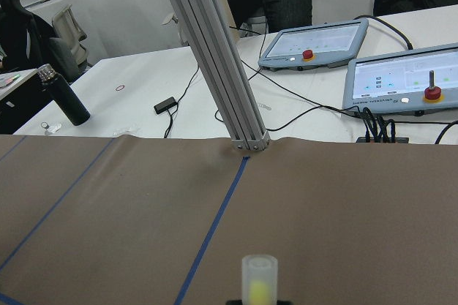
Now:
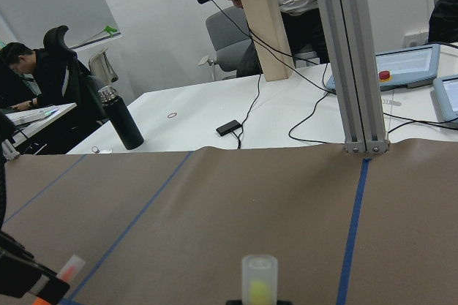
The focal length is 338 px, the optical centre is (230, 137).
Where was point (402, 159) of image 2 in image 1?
[273, 158]
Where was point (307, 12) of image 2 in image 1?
out of view
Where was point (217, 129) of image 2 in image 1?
[155, 107]
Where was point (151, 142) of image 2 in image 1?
[96, 117]
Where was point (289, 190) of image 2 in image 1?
[178, 185]
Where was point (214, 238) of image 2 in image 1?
[107, 231]
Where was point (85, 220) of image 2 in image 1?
[12, 207]
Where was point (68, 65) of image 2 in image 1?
[27, 28]
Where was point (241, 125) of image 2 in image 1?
[177, 103]
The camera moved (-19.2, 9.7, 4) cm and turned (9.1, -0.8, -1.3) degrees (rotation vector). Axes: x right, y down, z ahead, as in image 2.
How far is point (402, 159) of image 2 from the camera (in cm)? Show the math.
Same point in image 1: (273, 158)
Lens distortion: small
With the camera's turn undone = (273, 158) rotated by (-9.1, 0.8, 1.3) degrees = (278, 214)
Disparity in x = 278 - 402 = -124 px
Pixels from centre = 278 - 230 = 48 px
Depth = (focal length × move right - pixels from centre × move ahead) / disparity = (338 × (-19.2) - 48 × 4) / (-124) = (-6489.6 - 192) / (-124) = -6681.6 / (-124) = 53.9 cm
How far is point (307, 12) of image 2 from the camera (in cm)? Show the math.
Same point in image 1: out of view, so can't triangulate
Depth by eye ≈ 150.2 cm
